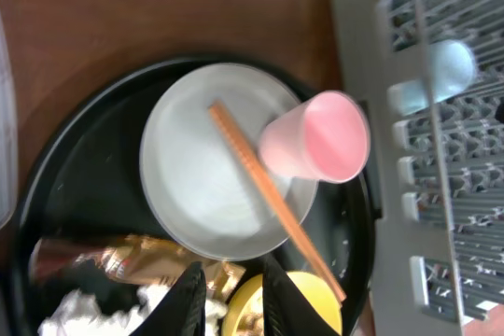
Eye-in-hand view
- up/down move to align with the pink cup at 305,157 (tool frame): down 0.026 m
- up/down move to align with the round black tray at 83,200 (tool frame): down 0.061 m
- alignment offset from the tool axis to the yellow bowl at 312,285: right 0.074 m, then down 0.159 m
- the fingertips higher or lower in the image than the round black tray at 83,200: lower
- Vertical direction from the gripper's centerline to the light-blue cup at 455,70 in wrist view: up
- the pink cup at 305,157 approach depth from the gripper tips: 0.151 m
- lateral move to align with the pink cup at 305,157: right 0.055 m
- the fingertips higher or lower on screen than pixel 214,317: higher
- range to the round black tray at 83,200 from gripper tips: 0.198 m
